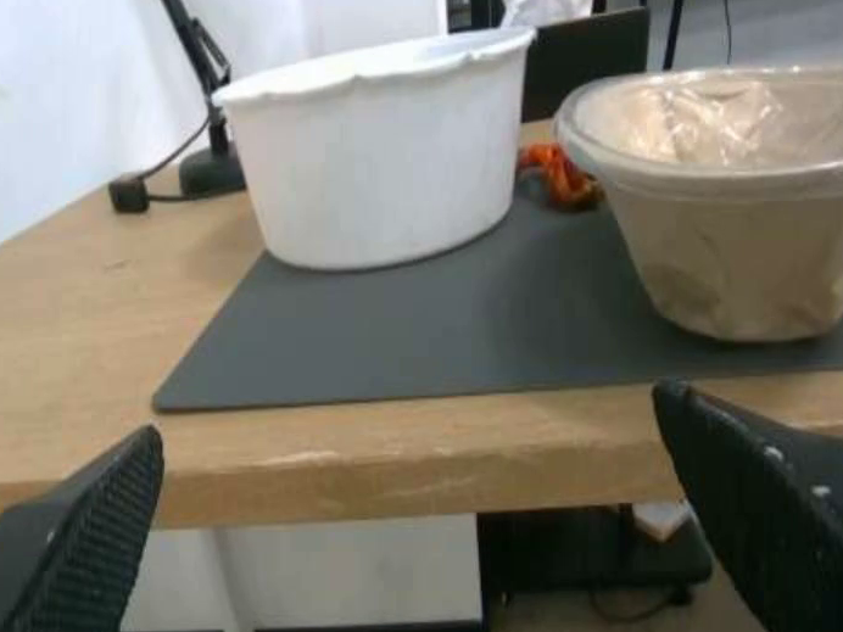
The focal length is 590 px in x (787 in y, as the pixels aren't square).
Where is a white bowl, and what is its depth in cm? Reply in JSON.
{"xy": [377, 151], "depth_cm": 33.6}
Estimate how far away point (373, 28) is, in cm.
73.6
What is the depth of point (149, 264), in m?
0.473
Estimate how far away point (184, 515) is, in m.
0.238
